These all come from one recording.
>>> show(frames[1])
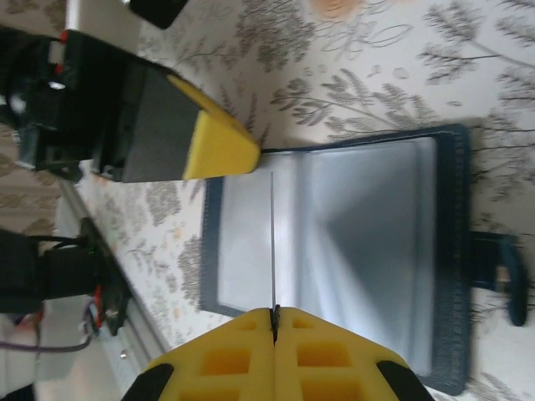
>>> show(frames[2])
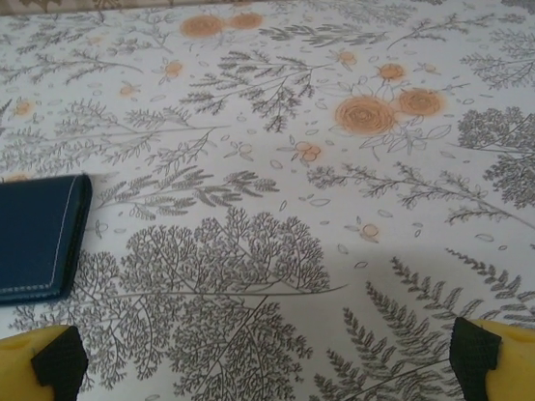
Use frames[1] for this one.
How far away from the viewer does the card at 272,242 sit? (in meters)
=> Relative to the camera, the card at 272,242 sits at a depth of 0.199 m.
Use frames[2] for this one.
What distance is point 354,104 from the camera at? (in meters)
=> Along the camera's viewing axis, point 354,104 is 0.265 m out.
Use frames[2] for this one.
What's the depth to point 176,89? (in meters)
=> Point 176,89 appears at a camera distance of 0.285 m.
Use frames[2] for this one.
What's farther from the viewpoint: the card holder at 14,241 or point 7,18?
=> Between the card holder at 14,241 and point 7,18, the more distant from the lens is point 7,18.
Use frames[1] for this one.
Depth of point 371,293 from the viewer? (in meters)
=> The estimated depth of point 371,293 from the camera is 0.152 m.
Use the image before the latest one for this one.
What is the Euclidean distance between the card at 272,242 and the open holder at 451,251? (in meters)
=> The card at 272,242 and the open holder at 451,251 are 0.100 m apart.
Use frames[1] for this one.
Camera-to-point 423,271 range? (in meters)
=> Along the camera's viewing axis, point 423,271 is 0.135 m out.
